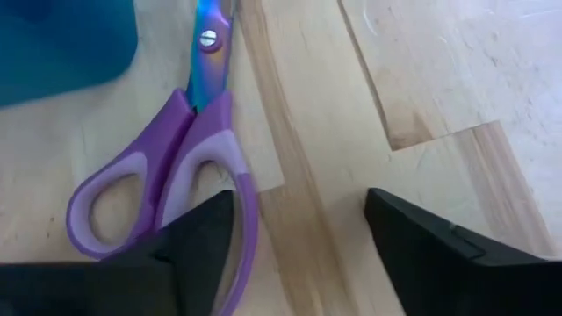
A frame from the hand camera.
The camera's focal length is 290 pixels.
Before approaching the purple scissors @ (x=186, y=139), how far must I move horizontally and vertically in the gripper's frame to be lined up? Left 5 centimetres / up 2 centimetres
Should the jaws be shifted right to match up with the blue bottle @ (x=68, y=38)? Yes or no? No
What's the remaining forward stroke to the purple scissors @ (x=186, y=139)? Around 1 centimetre
